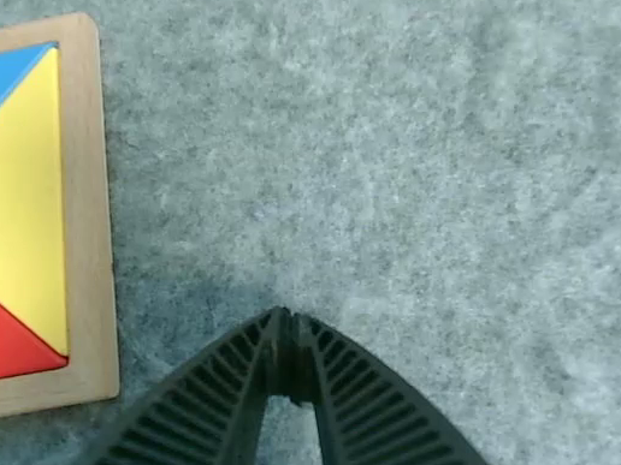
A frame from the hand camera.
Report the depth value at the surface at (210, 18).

About 17.6 cm

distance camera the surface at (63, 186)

About 15.8 cm

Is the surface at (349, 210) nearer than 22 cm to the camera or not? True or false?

True

